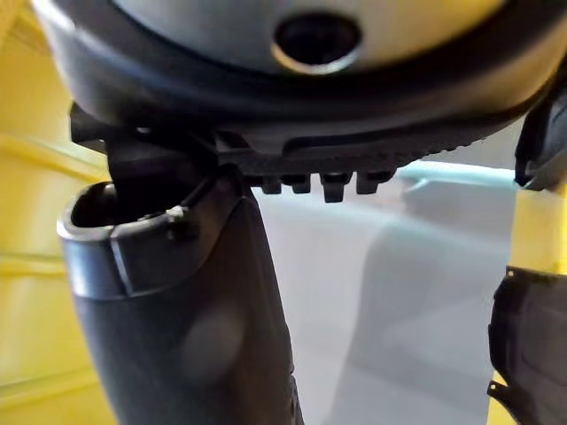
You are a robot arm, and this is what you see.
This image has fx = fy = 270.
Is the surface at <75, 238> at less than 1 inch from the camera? No.
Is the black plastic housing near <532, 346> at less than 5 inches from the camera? Yes.
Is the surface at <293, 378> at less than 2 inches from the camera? No.
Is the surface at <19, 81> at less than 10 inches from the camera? Yes.
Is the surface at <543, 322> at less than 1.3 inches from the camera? No.
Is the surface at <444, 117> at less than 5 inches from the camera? Yes.
